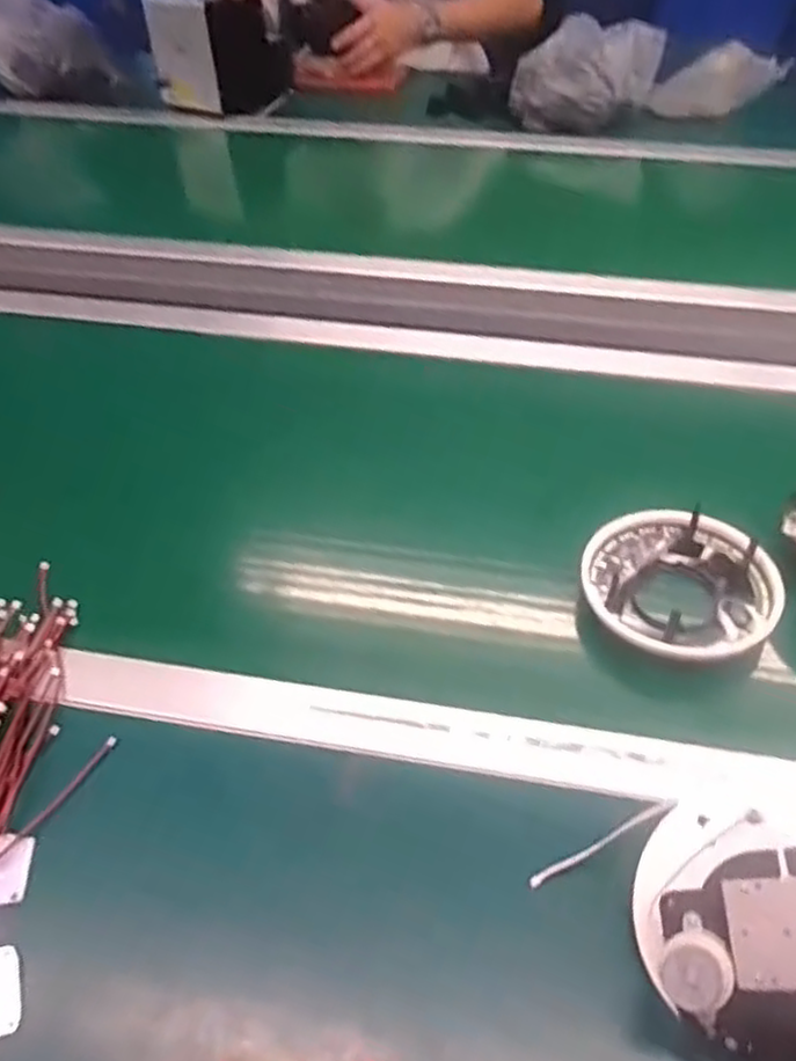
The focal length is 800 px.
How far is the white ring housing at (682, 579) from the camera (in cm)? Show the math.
Endpoints: (579, 590), (785, 590)
Physical span ≈ 14.4 cm
Span in pixels = 785 − 579 = 206 px
Distance = focal length × physical span ÷ span in pixels = 800 × 14.4 ÷ 206 = 55.9 cm
